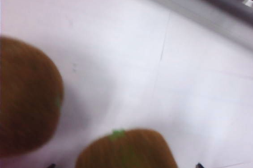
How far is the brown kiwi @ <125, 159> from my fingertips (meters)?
0.005 meters
